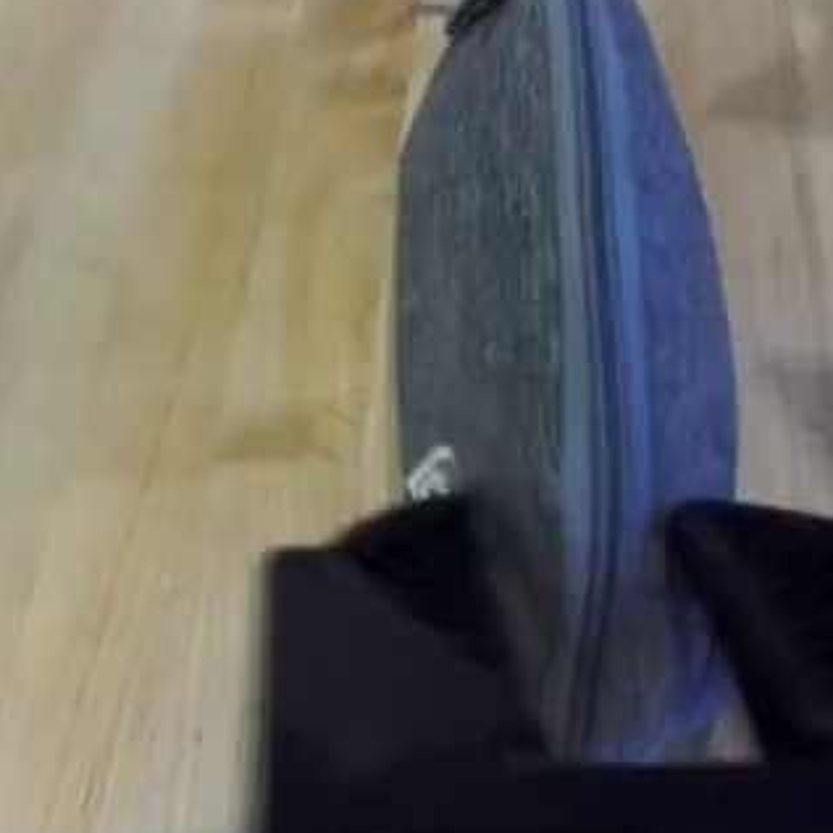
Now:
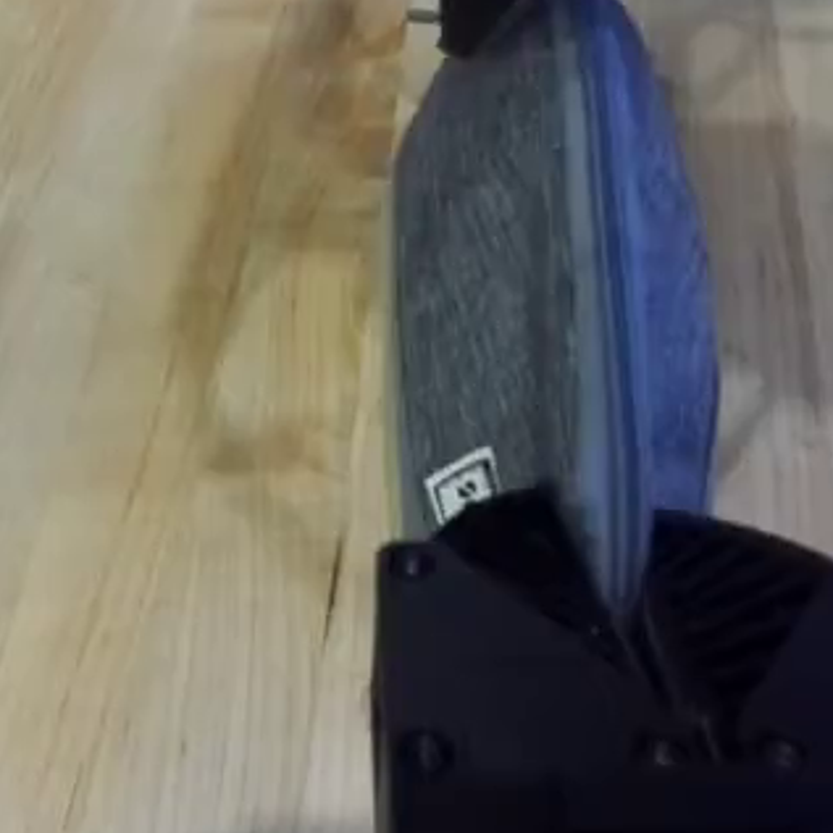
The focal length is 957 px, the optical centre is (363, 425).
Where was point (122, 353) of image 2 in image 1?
[134, 342]
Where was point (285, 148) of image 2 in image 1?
[295, 134]
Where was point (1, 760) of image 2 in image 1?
[19, 748]
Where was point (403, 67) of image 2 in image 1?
[411, 56]
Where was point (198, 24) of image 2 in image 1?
[207, 10]
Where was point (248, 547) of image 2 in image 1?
[262, 536]
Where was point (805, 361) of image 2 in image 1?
[821, 346]
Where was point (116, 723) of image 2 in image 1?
[133, 712]
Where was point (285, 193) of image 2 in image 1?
[296, 179]
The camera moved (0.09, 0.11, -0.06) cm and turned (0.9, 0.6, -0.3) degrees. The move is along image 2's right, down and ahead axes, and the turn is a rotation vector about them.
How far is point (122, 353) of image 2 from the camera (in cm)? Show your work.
Match in image 1: (134, 342)
Lens distortion: small
With the camera's turn undone = (134, 342) rotated by (-0.9, -0.6, 0.3) degrees = (124, 356)
Parallax in y = 356 − 353 = 3 px, too small to triangulate
Depth by eye ≈ 31.8 cm
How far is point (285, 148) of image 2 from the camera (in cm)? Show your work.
Match in image 1: (295, 134)
Lens distortion: small
With the camera's turn undone = (295, 134) rotated by (-0.9, -0.6, 0.3) degrees = (287, 150)
Parallax in x = 287 − 285 = 2 px, too small to triangulate
Depth by eye ≈ 35.5 cm
